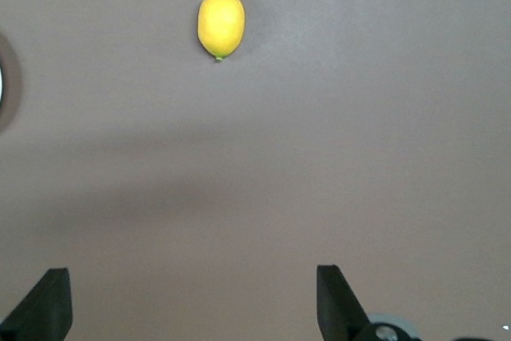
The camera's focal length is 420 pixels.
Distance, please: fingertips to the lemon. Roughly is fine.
42 centimeters
